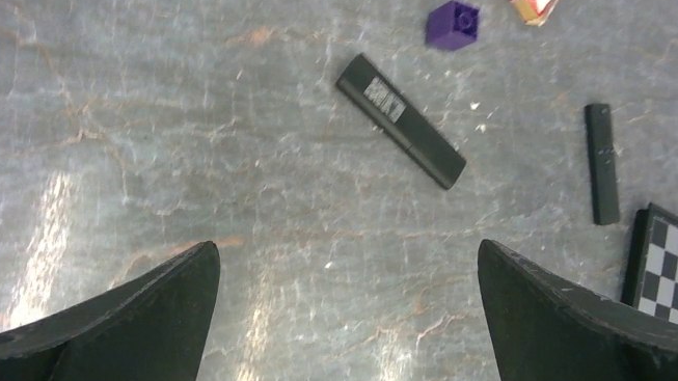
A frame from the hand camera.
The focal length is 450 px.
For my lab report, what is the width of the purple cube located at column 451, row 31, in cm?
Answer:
4.7
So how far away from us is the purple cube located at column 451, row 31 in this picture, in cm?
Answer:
40.3
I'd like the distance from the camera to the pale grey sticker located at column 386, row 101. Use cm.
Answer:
40.6
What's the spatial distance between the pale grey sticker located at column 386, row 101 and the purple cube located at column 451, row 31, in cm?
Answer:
8.5
